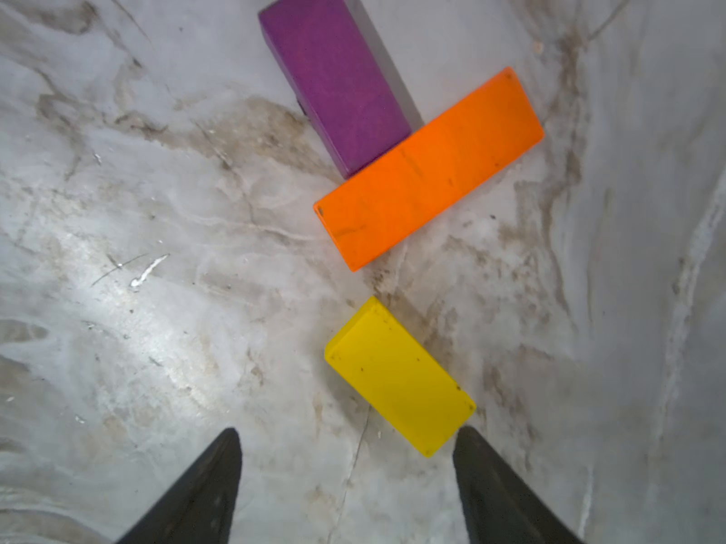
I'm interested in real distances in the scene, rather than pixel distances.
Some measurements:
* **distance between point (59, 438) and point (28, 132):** 4.6 inches.
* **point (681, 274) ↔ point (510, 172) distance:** 3.8 inches.
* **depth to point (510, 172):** 5.3 inches.
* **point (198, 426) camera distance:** 5.1 inches.
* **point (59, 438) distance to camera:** 4.9 inches.
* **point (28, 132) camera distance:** 4.3 inches.
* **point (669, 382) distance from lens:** 6.1 inches.
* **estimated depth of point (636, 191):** 5.6 inches.
